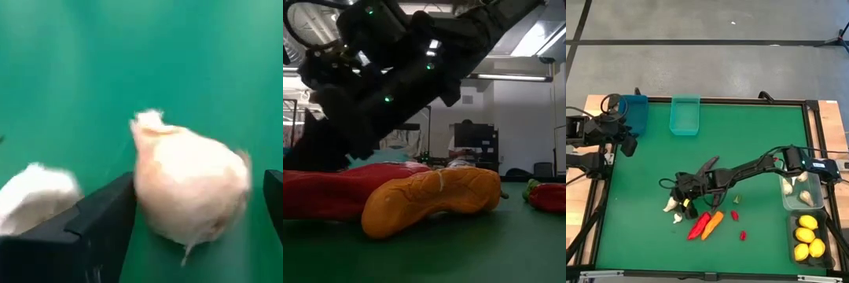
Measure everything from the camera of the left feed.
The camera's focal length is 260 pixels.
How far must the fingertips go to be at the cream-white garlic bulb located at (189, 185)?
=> 2.3 cm
